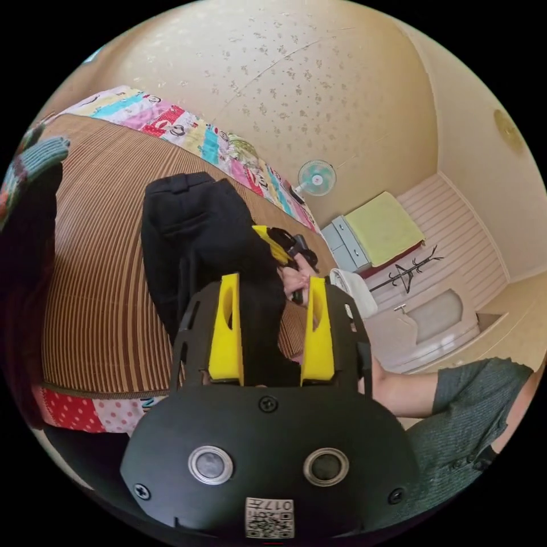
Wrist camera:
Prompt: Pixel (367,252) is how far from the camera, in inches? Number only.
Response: 84.1

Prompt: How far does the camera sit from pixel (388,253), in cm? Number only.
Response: 196.1

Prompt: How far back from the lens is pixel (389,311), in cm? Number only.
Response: 214.5

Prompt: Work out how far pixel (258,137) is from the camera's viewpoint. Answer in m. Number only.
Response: 1.129

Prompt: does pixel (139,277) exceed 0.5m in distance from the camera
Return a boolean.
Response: False

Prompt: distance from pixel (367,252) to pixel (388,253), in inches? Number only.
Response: 12.2

